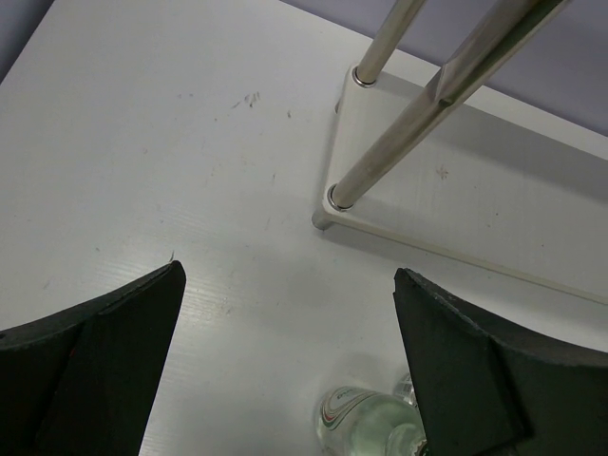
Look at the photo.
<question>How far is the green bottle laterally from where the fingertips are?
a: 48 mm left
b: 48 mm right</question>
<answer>b</answer>
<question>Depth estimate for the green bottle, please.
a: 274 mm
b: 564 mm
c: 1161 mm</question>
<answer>a</answer>
